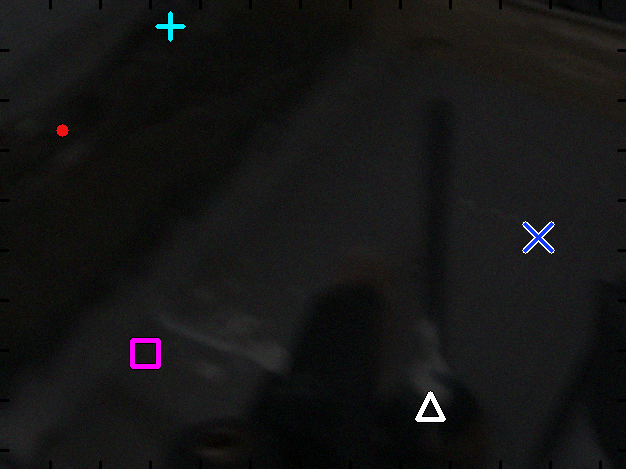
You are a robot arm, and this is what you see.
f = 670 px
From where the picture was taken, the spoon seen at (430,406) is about 20 centimeters away.
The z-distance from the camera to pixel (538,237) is 24 centimeters.
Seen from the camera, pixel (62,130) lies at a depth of 22 centimeters.
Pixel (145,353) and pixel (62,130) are 8 centimeters apart.
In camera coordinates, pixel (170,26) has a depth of 24 centimeters.
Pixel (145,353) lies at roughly 25 centimeters from the camera.
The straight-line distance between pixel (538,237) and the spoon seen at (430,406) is 8 centimeters.
